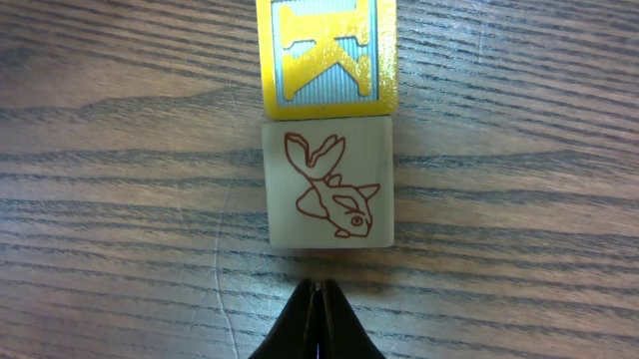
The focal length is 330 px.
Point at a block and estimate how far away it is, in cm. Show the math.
Position in the image: (326, 155)
Edge pixels: (326, 119), (332, 248)
Size in pixels = sqrt((332 - 326)^2 + (248 - 119)^2) = 129 px
True size: about 3.0 cm
Depth = focal length * true size / size in pixels = 330 * 3.0 / 129 = 7.7 cm
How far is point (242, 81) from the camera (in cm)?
10.4
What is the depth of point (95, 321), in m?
0.12
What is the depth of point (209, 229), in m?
0.11
